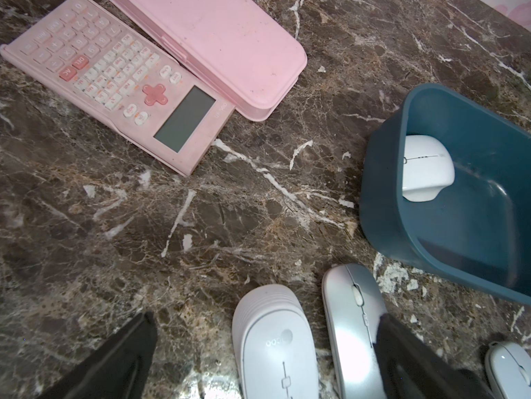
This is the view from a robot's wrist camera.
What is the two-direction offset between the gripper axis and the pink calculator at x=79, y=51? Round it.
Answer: Left 6 inches, then up 4 inches.
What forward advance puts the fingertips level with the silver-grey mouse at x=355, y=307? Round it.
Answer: 3 inches.
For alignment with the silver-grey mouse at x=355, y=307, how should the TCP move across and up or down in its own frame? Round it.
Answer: Right 3 inches, then down 3 inches.
